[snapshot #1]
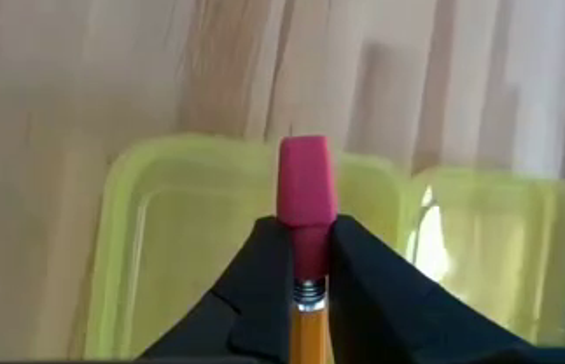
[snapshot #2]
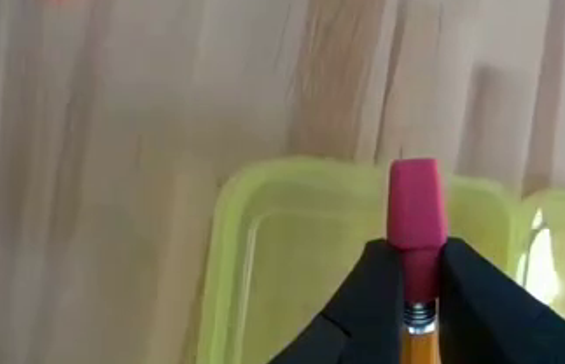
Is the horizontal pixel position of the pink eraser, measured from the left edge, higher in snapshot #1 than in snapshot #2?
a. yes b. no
b.
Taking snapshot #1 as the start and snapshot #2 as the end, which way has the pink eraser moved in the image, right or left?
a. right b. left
a.
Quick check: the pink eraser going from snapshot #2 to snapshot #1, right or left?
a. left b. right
a.
